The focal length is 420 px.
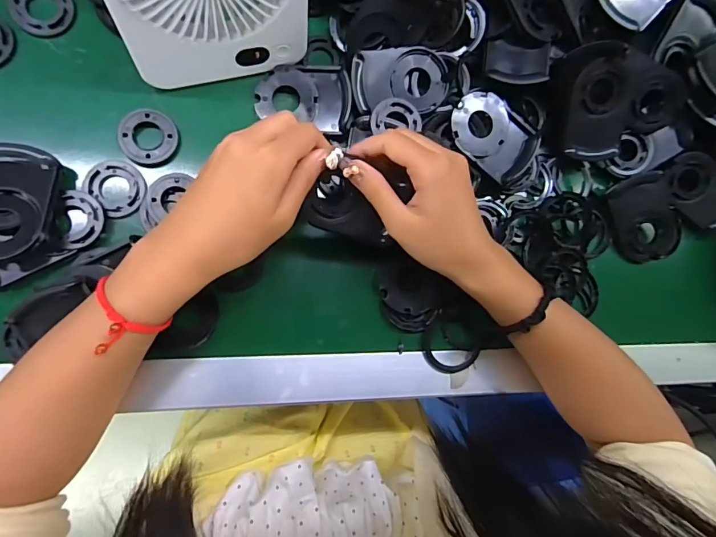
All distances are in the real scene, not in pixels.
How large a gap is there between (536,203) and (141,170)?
0.34 meters

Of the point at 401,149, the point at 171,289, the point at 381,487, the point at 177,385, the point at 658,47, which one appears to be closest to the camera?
the point at 171,289

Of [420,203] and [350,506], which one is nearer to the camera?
[420,203]

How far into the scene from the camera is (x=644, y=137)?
16.12 inches

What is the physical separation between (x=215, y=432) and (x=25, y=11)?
1.358 ft

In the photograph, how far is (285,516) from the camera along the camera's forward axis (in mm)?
412

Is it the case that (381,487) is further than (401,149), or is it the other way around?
(381,487)

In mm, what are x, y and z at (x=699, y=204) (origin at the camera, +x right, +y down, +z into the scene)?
(342, -64, 424)

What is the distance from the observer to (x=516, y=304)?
309 millimetres

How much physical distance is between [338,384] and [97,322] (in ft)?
0.60

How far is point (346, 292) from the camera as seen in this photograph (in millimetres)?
360

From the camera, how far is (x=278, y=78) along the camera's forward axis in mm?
358

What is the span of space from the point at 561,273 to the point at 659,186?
0.440 feet

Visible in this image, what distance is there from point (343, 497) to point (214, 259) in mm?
312

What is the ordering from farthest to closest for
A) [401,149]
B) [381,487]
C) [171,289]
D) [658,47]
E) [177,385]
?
1. [381,487]
2. [658,47]
3. [177,385]
4. [401,149]
5. [171,289]

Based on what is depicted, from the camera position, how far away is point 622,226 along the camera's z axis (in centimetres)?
40.9

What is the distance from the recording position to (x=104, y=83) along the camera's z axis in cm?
34.3

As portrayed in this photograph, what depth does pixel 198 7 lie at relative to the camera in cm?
28.9

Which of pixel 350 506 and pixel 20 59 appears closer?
pixel 20 59

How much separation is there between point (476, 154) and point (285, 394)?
0.846 ft

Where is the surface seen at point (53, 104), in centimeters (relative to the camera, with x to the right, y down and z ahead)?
(-23.9, -12.9, 33.3)

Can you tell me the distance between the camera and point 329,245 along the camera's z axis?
1.176ft

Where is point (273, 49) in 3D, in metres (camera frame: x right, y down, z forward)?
(-0.069, -0.178, 0.344)
